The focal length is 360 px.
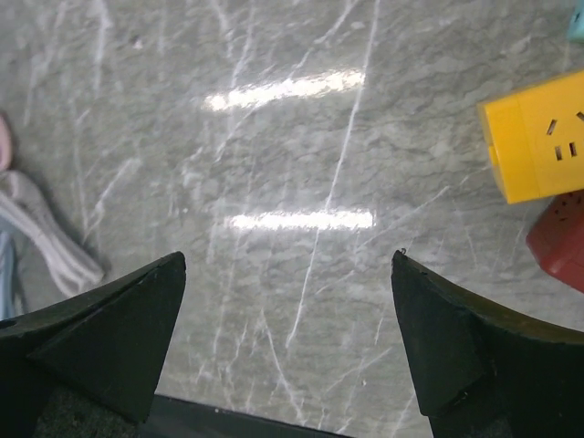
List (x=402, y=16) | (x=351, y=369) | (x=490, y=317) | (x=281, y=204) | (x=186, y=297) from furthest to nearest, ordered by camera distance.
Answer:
(x=186, y=297) > (x=351, y=369) > (x=281, y=204) > (x=402, y=16) > (x=490, y=317)

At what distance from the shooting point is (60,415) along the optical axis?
7.6 centimetres

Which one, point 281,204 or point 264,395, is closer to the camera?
point 281,204

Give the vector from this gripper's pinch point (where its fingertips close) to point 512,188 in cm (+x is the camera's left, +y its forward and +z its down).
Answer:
(-12.4, 4.9, -3.5)

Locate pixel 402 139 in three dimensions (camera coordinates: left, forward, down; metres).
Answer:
(-0.078, 0.267, -0.058)

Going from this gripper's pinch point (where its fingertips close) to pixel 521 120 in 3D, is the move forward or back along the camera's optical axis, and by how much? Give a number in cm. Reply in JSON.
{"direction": "forward", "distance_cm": 3.7}

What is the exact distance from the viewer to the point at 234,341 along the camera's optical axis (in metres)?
0.396

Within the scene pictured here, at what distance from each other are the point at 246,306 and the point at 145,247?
13.5 cm

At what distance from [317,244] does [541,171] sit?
0.180 meters

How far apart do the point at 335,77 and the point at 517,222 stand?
0.561 feet

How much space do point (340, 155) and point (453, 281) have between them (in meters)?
0.135

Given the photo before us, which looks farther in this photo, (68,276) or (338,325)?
(68,276)

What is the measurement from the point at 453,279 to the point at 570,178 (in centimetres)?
12.3

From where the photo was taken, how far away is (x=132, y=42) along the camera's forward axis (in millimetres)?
326

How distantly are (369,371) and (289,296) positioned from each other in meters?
0.105

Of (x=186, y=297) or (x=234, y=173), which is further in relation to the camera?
(x=186, y=297)

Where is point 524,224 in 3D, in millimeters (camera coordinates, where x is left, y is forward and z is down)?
(-162, 255, 5)

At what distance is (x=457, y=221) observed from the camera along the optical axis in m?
0.271

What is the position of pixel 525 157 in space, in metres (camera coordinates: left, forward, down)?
(-0.122, 0.191, -0.032)

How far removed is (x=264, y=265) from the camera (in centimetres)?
34.9

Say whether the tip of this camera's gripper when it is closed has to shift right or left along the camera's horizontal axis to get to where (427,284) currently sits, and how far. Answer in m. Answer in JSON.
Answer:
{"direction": "right", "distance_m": 0.043}

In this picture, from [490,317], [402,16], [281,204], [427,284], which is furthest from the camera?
[281,204]

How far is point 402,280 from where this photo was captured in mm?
130

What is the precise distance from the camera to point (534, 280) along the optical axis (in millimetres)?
264

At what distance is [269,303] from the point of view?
0.361m

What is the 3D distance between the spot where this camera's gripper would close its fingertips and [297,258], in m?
0.184

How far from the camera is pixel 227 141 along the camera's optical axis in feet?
1.056
